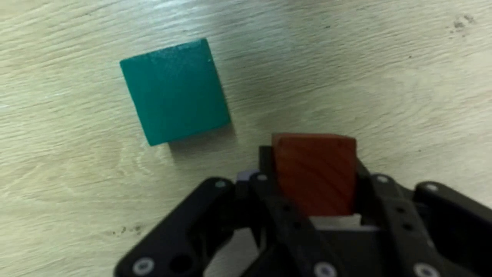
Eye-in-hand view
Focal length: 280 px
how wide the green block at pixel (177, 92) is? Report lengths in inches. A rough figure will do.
2 in
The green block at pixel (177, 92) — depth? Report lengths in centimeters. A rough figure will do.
16 cm
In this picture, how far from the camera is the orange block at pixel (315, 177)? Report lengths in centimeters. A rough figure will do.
14 cm
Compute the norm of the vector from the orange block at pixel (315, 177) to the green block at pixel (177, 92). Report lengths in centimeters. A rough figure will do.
9 cm
